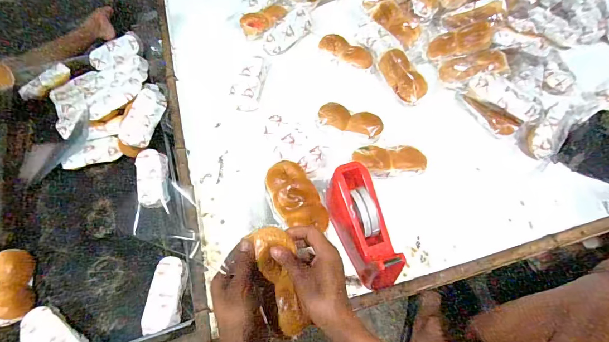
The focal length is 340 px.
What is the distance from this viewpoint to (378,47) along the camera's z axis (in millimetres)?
874

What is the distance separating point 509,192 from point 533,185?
5.7 centimetres

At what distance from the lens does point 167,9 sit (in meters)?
0.98

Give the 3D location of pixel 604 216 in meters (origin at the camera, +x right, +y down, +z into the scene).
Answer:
(0.589, 0.090, 0.676)

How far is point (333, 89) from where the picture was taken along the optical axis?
2.839 ft

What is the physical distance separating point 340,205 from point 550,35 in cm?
81.4

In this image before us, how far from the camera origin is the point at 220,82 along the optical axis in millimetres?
814

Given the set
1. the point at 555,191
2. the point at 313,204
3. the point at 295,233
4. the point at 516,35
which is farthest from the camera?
the point at 516,35

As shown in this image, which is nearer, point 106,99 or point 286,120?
point 286,120

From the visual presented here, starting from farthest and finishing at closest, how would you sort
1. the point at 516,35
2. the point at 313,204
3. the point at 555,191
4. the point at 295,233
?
1. the point at 516,35
2. the point at 555,191
3. the point at 313,204
4. the point at 295,233

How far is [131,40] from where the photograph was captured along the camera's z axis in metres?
0.94

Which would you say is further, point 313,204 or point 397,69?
point 397,69

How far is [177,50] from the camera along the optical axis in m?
0.89

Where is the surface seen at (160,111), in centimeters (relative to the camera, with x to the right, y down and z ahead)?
(-33.6, -13.9, 80.3)

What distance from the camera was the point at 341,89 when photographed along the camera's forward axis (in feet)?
2.84

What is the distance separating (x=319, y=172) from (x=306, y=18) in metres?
0.46

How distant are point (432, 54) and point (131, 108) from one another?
73.5 centimetres

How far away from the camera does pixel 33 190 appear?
810 millimetres

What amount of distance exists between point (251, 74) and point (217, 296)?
1.771 ft

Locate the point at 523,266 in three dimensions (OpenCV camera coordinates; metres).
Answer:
(0.410, 0.179, 0.642)

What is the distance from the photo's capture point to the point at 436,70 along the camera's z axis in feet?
2.78

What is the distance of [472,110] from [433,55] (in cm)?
16.8

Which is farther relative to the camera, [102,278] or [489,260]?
[102,278]
